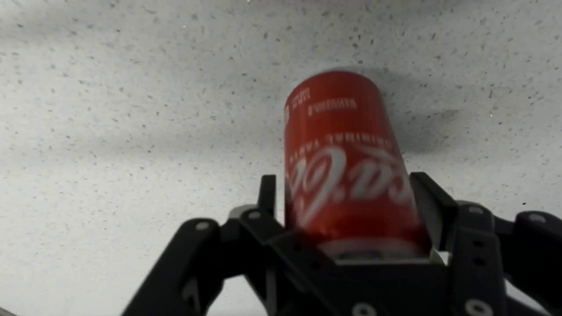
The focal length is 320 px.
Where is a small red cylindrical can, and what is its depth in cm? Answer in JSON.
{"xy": [350, 204], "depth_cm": 12.8}
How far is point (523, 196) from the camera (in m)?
0.245
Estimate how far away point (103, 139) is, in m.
0.212
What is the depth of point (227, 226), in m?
0.123
